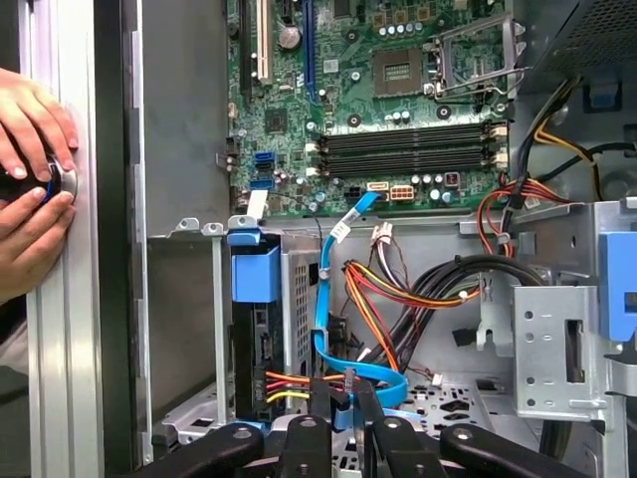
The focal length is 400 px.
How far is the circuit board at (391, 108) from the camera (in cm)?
34.7
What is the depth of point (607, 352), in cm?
17.2
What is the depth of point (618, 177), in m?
0.304
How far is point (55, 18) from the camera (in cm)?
44.1
